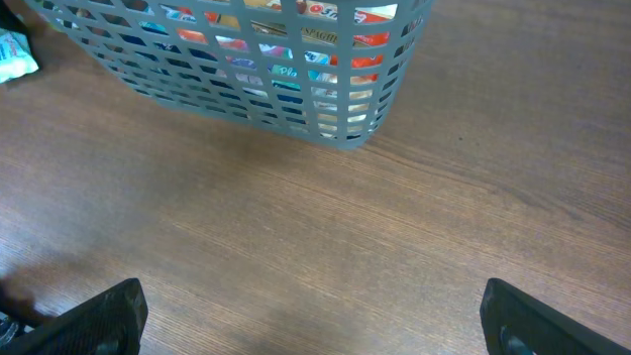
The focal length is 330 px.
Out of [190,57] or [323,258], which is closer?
[190,57]

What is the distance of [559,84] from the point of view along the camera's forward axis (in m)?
0.440

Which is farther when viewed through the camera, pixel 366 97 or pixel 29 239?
pixel 29 239

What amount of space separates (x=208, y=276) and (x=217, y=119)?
0.211 meters

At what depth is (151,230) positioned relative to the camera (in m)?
0.400

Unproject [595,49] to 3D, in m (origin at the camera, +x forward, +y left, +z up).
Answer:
(0.458, -0.396, 0.181)

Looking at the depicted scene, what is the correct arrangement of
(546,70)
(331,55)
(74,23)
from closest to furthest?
(331,55)
(74,23)
(546,70)

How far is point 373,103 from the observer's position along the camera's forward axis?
11.92 inches

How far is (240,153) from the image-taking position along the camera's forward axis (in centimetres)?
43.2

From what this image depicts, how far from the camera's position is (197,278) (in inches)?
14.74

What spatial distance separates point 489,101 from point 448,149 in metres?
0.096

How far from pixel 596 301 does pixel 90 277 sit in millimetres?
558

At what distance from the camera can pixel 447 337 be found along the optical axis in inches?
13.16

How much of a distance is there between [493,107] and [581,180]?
13.4cm

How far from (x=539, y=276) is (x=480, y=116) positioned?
205 mm

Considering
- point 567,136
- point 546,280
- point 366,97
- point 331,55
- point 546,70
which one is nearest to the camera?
point 331,55

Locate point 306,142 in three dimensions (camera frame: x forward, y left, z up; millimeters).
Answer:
(431, 12, 46)

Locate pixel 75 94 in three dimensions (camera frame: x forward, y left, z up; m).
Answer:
(0.489, 0.363, 0.126)

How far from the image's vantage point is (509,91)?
441mm

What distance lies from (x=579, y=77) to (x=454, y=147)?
21.1cm

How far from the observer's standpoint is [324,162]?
419 millimetres

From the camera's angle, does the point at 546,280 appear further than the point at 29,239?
No

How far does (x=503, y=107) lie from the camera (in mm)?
432
